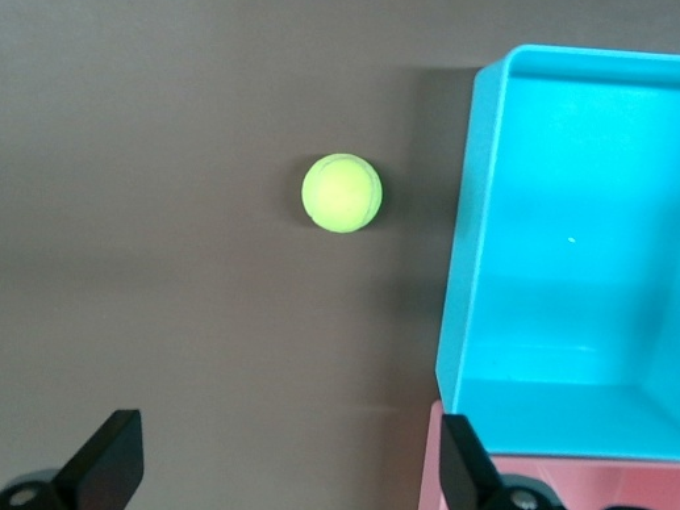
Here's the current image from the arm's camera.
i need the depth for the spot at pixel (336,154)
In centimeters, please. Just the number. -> 41.8
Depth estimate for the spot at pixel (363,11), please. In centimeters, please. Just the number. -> 41.6
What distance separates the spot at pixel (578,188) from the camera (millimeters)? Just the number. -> 467
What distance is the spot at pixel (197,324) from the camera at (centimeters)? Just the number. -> 49.4
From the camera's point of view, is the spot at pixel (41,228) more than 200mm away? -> Yes
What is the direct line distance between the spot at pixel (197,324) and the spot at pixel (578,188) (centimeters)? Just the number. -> 37.9
